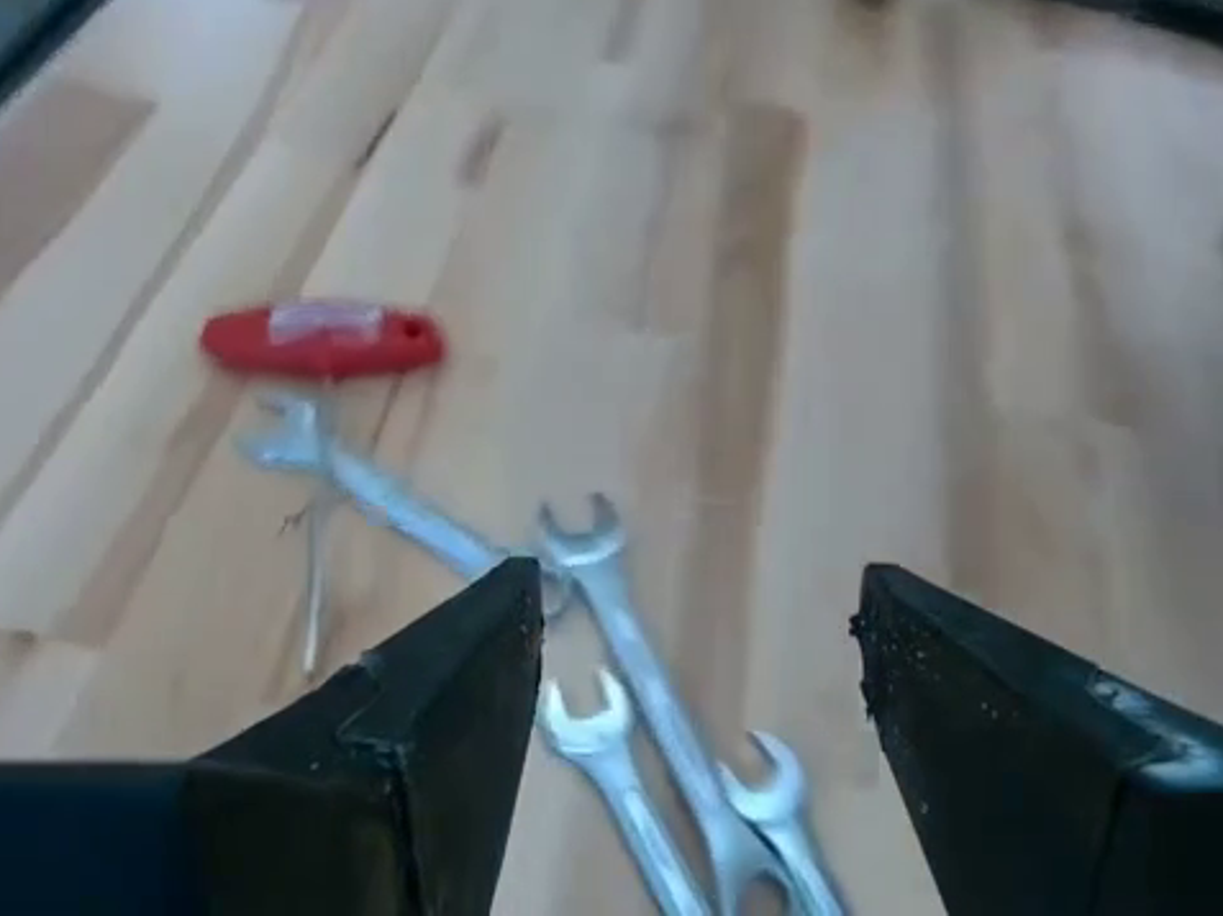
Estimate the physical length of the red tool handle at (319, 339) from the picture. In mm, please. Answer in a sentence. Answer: It's about 78 millimetres long.
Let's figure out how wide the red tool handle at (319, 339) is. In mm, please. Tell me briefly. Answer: Around 26 millimetres across.
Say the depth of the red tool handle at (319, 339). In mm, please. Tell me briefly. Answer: Close to 274 millimetres.
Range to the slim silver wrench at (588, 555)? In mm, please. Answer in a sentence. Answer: I'd say 260 millimetres.
